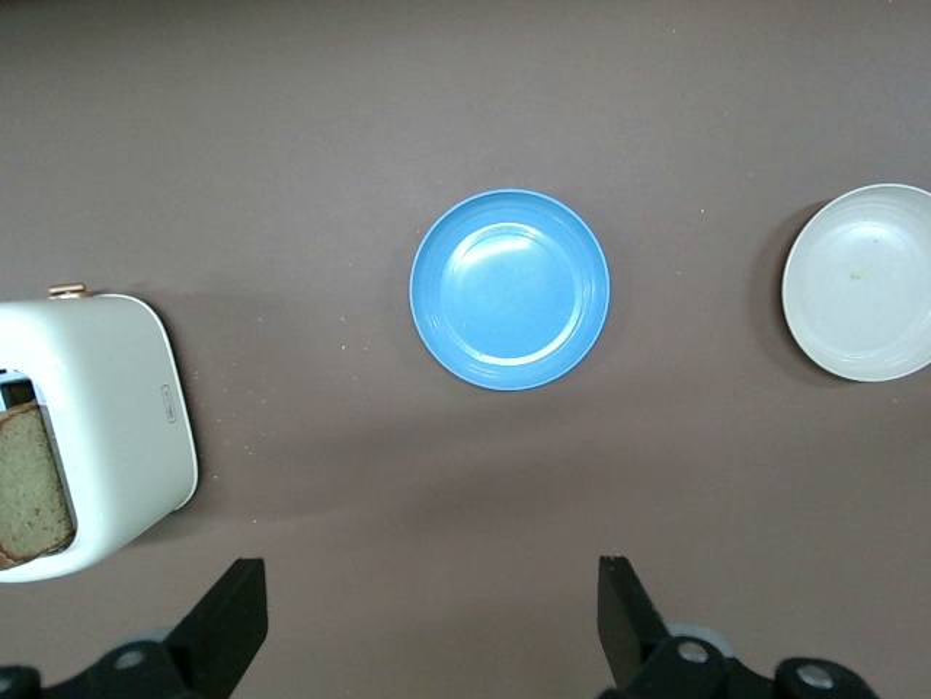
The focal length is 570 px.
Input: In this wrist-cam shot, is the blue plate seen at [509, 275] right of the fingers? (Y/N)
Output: Y
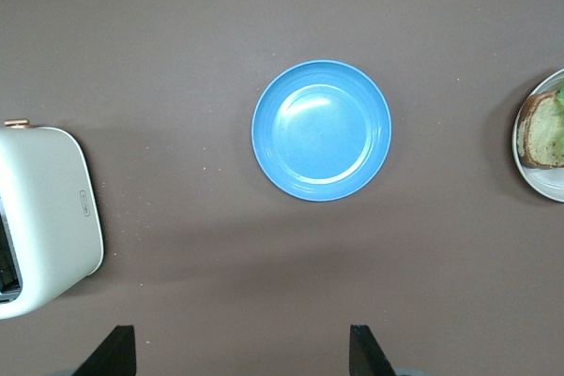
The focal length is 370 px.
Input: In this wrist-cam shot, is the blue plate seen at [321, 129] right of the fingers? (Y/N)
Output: Y
